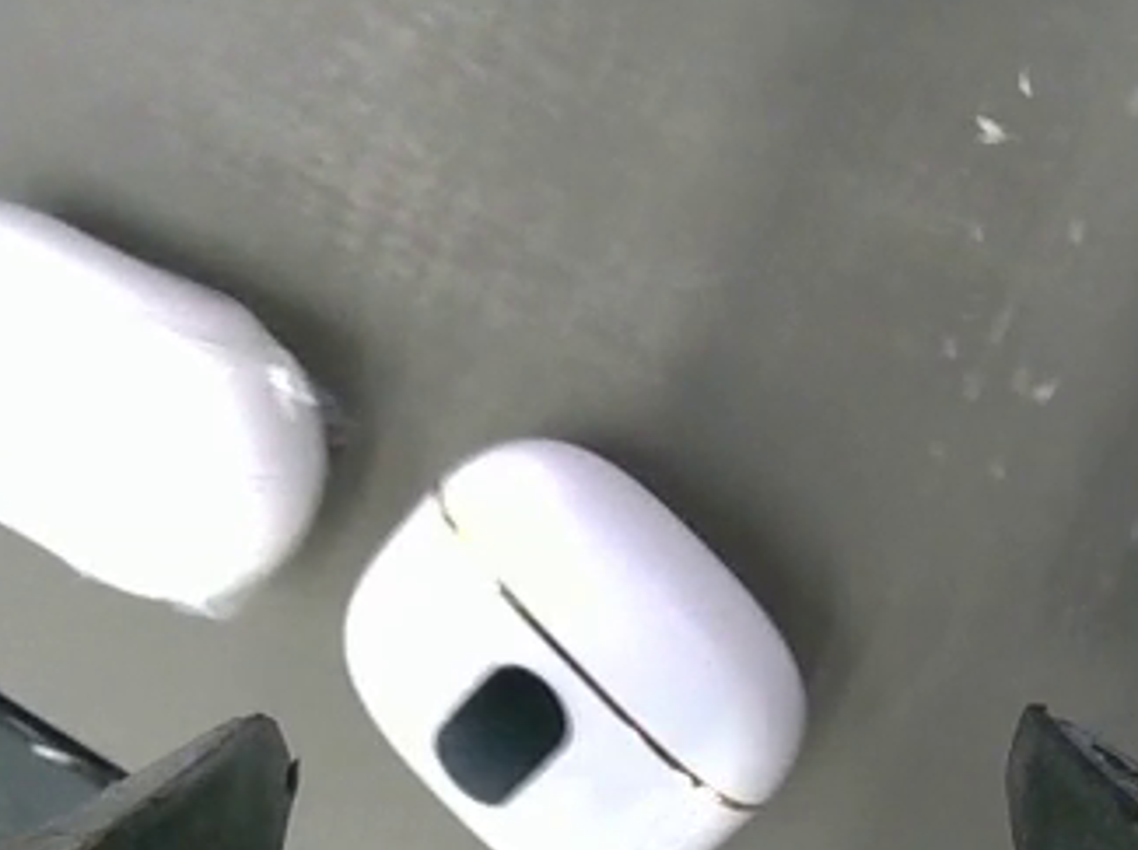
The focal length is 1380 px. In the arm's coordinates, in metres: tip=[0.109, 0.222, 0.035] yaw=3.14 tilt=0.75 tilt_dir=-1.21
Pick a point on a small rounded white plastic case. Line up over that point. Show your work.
Small rounded white plastic case: pixel (586, 687)
Going straight down, the gripper lands at: (664, 731)
Offset right in the image ≈ -0.009 m
Offset up in the image ≈ 0.005 m
Image right, in the arm's axes = (cos(yaw), sin(yaw)) = (cos(3.14), sin(3.14)) = (-1.000, 0.002)
Image up, in the arm's axes = (-sin(yaw), cos(yaw)) = (-0.002, -1.000)
Move = offset right · image right + offset up · image up = -0.009 · (-1.000, 0.002) + 0.005 · (-0.002, -1.000) = (0.009, -0.005) m
New position = tip + move = (0.109, 0.222) + (0.009, -0.005) = (0.118, 0.217) m
Length of the move = √(0.009² + (-0.005)²) = 0.010 m
Lined up before the move (within 0.02 m)? 0.010 < 0.02, so yes
